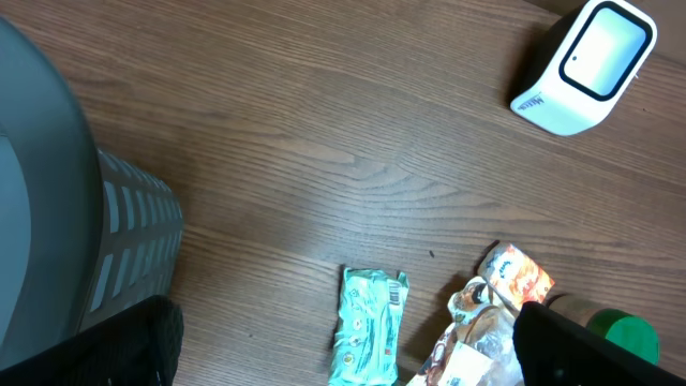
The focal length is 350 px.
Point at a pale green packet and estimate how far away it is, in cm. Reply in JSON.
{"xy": [372, 293], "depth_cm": 36.8}
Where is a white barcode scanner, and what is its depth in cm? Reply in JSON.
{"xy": [598, 43], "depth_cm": 35.8}
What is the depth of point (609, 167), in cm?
44.6
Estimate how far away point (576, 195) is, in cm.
43.8
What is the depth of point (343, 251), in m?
0.391
